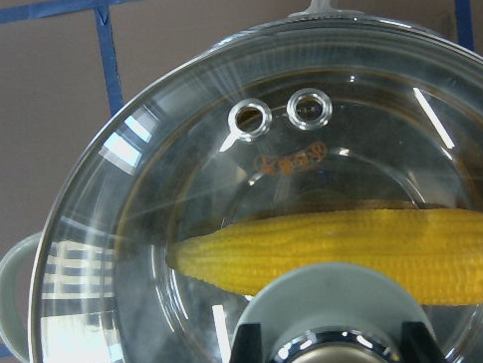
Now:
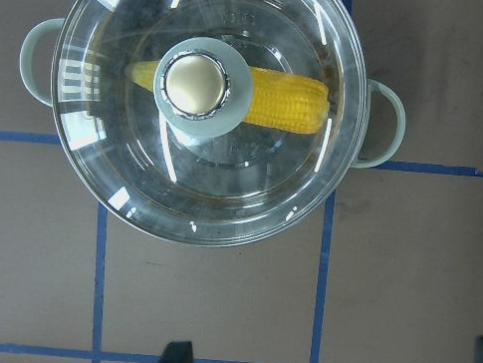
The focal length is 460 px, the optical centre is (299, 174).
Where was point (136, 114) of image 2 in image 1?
[197, 323]
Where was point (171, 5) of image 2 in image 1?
[220, 151]
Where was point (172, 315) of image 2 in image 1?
out of view
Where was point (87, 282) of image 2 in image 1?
out of view
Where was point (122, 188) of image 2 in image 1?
out of view
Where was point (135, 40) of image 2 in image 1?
[173, 217]
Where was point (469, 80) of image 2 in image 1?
out of view
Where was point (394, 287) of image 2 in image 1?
out of view
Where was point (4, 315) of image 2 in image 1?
out of view
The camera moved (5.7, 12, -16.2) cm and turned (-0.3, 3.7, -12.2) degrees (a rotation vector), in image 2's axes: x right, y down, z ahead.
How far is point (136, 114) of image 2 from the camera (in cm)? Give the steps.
Match in image 1: (197, 323)
Lens distortion: small
With the camera's turn undone = (197, 323) rotated by (0.3, -3.7, 12.2) degrees = (136, 295)
Disparity in y = 295 - 114 = 181 px
Pixels from centre = 295 - 174 = 121 px
Depth = (focal length * move down - pixels from centre * move ahead) / disparity = (460 * 12 - 121 * (-16.2)) / 181 = (5520 - (-1960.2)) / 181 = 7480.2 / 181 = 41.3 cm
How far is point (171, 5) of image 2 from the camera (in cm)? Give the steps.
Match in image 1: (220, 151)
Lens distortion: small
With the camera's turn undone = (220, 151) rotated by (0.3, -3.7, 12.2) degrees = (196, 129)
Disparity in y = 129 - 5 = 124 px
Pixels from centre = 129 - 174 = -45 px
Depth = (focal length * move down - pixels from centre * move ahead) / disparity = (460 * 12 - (-45) * (-16.2)) / 124 = (5520 - 729) / 124 = 4791 / 124 = 38.6 cm
